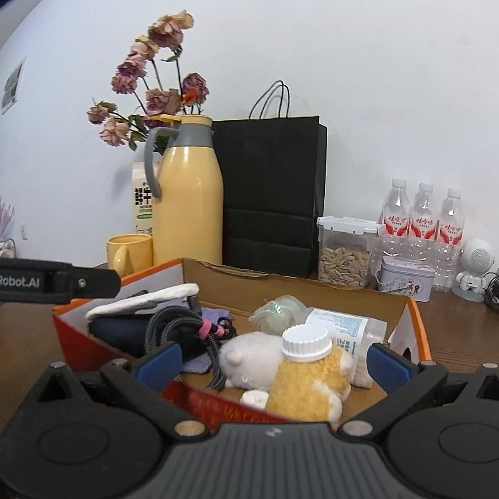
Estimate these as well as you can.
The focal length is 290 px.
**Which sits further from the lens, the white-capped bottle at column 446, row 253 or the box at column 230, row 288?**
Farther: the white-capped bottle

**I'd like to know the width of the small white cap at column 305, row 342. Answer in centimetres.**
About 3.9 centimetres across.

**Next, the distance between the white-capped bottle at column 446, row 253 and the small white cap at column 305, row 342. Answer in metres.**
They're about 0.469 metres apart.

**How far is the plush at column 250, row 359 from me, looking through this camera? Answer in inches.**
9.1 inches from the camera.

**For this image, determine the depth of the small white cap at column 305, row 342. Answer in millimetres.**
212 millimetres, roughly.

